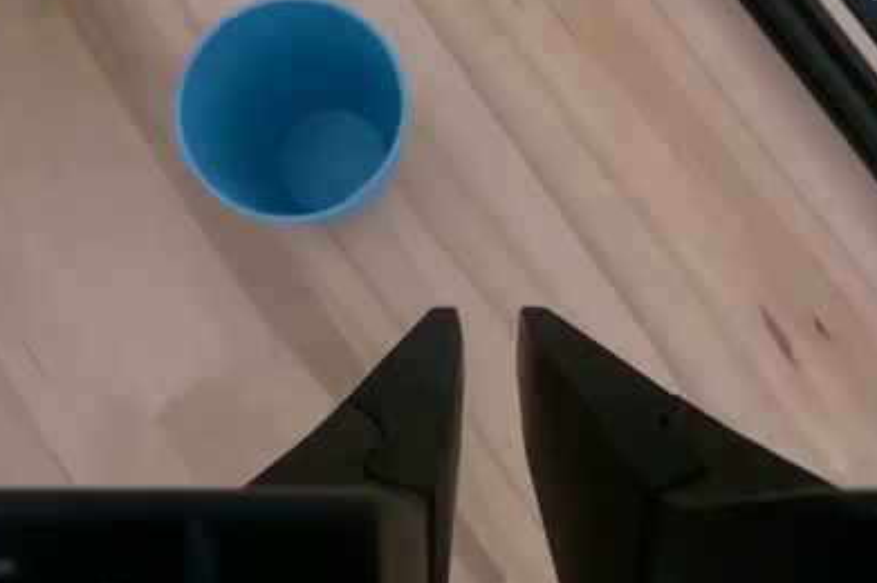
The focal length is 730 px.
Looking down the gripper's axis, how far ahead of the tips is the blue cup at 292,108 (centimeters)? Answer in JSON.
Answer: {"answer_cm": 23.4}
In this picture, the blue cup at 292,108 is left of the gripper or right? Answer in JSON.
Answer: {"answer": "left"}
